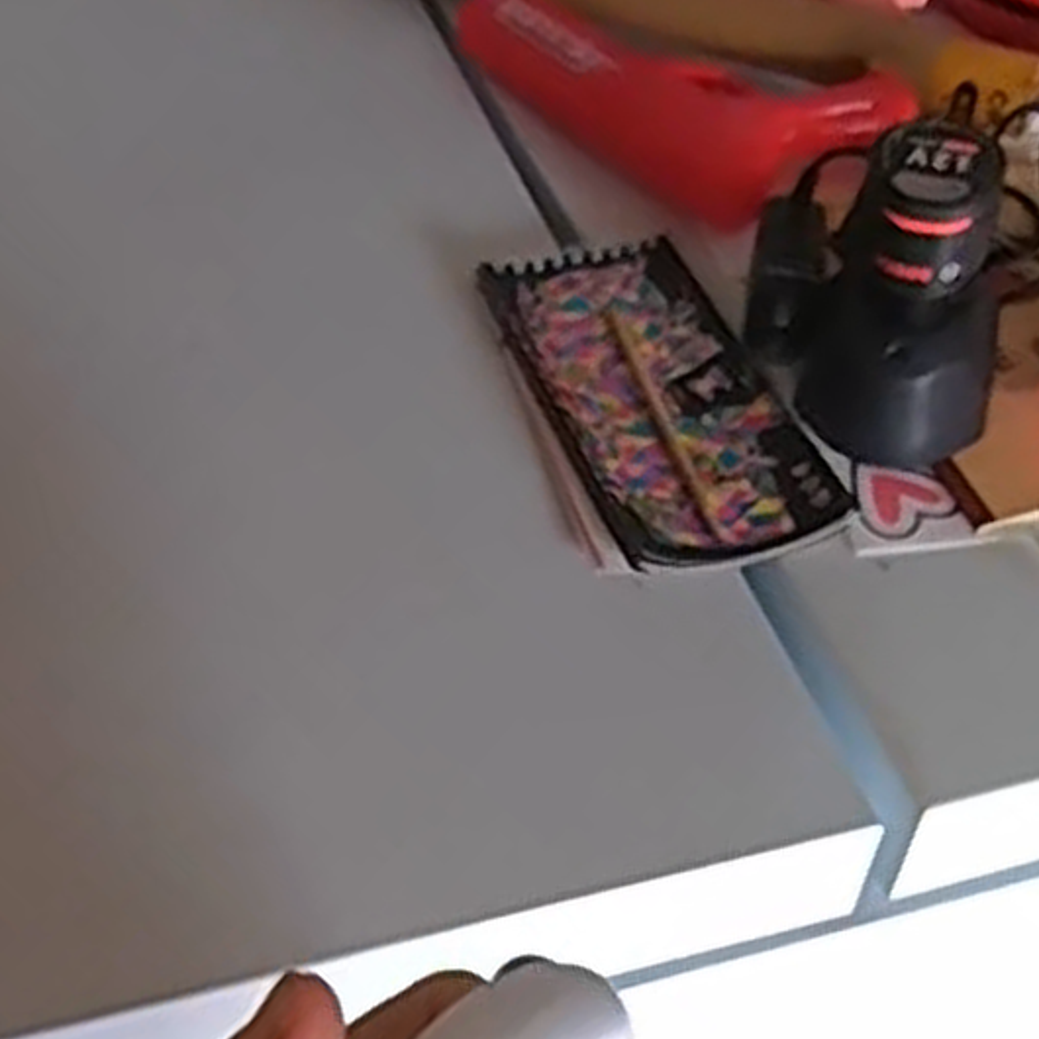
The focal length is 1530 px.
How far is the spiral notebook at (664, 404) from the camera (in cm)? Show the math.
Edge pixels: (606, 247), (741, 565)
Actual size ≈ 13.2 cm
Apparent size = √((741 − 606)² + (565 − 247)²) = 345 px
Distance from the camera = focal length × actual size / apparent size = 1530 × 13.2 / 345 = 58.5 cm
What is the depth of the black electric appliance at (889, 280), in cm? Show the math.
Edge pixels: (962, 86), (948, 459)
Actual size ≈ 13.8 cm
Apparent size = √((962 − 948)² + (459 − 86)²) = 373 px
Distance from the camera = focal length × actual size / apparent size = 1530 × 13.8 / 373 = 56.6 cm
